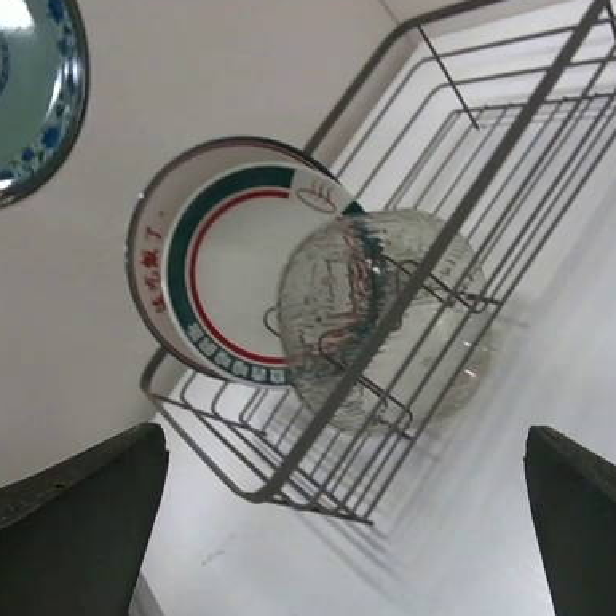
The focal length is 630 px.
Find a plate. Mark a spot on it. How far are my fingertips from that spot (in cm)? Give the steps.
Where the fingertips would meet: at (342, 439), depth: about 14.9 cm
Plate: at (233, 236), depth: about 51.2 cm
Ahead = object depth - fingertip depth = 51.2 - 14.9 = 36.3 cm
Right of the fingertips: about -10.3 cm
Down from the fingertips: about -11.9 cm
Total distance = sqrt(ahead^2 + right^2 + down^2) = sqrt(36.3^2 + (-10.3)^2 + (-11.9)^2) = 39.6 cm
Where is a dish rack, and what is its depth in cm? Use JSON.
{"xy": [521, 131], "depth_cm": 37.8}
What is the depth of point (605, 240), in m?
0.42
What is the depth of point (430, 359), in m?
0.42
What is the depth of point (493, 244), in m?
0.49
